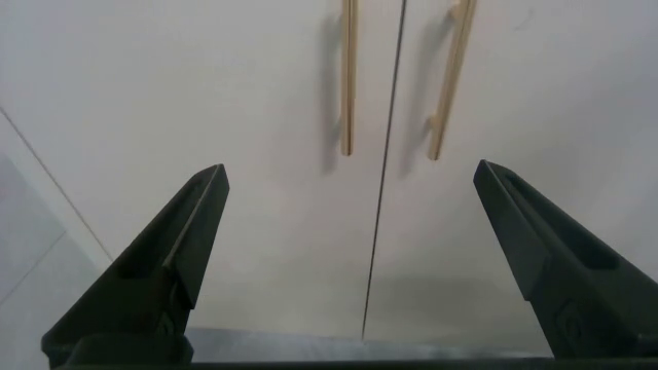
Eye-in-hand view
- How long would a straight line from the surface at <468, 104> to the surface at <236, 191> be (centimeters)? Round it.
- I get 26 centimeters.
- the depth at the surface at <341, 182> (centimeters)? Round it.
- Depth: 38 centimeters.
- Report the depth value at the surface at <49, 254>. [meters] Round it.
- Depth: 0.47 meters.
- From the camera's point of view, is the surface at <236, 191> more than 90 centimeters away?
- No
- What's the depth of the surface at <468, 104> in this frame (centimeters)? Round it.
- 30 centimeters, roughly.
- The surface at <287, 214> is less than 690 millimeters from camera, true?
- Yes
